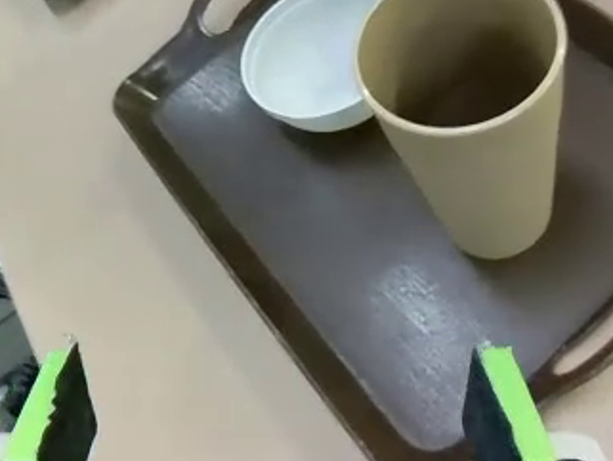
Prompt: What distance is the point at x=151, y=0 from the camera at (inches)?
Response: Looks like 23.6 in.

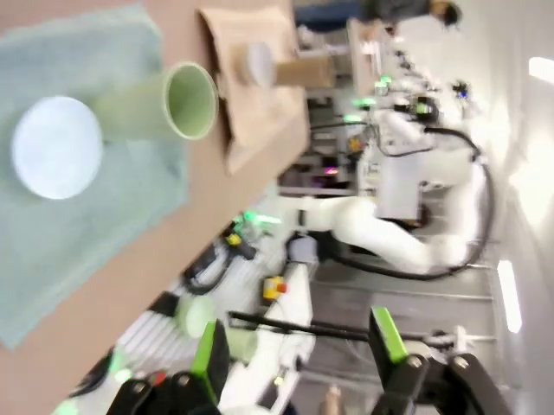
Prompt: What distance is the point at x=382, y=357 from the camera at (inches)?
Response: Looks like 4.0 in.

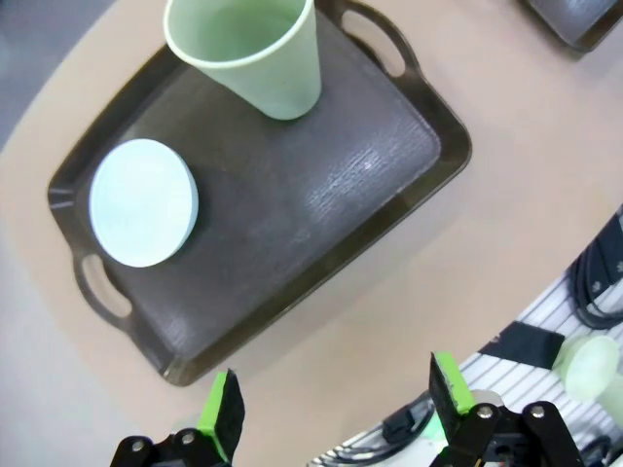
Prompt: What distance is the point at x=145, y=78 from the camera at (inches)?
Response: Looks like 12.0 in.

